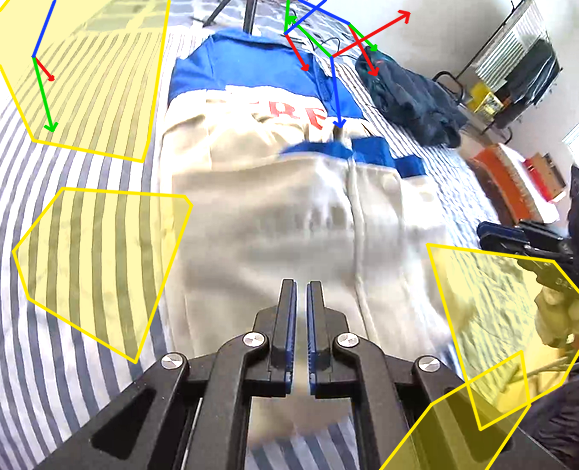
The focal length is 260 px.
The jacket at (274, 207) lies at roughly 14.2 cm from the camera.
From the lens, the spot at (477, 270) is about 35.3 cm away.
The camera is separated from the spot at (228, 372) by 6.5 cm.
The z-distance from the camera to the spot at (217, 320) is 13.3 cm.
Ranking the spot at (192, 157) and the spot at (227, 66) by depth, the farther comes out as the spot at (227, 66).
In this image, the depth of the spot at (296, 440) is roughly 16.4 cm.
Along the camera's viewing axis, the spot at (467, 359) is 25.5 cm out.
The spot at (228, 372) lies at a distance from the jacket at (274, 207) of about 9.5 cm.
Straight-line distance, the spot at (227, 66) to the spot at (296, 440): 45.9 cm.
